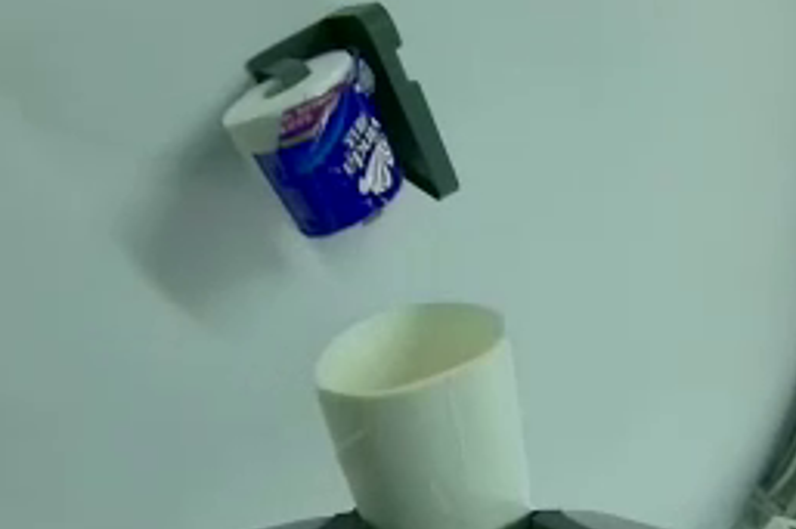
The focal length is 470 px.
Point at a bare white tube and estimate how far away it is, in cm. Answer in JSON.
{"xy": [432, 431], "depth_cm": 8.2}
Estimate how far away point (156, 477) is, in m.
0.49
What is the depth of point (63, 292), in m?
0.35
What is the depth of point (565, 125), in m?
0.54
